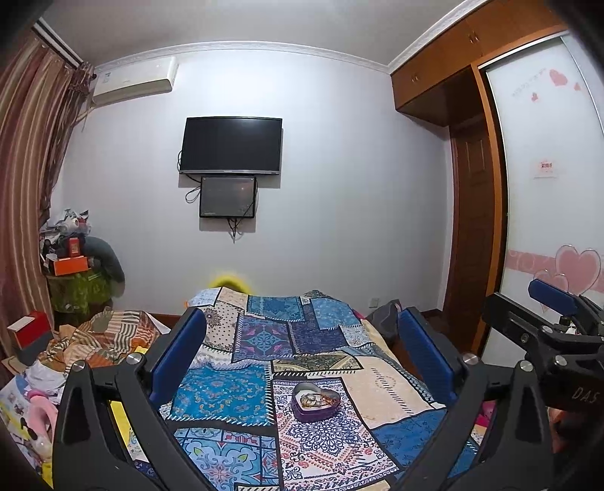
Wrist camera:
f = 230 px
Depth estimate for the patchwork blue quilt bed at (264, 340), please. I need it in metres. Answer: Approx. 0.76 metres.
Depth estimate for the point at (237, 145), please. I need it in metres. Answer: Approx. 1.49 metres.
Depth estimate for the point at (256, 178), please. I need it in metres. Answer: Approx. 1.62 metres.
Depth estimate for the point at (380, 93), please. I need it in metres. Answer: Approx. 1.77 metres.
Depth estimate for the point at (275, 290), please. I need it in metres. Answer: Approx. 1.74 metres.
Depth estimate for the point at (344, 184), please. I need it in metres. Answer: Approx. 1.78 metres.
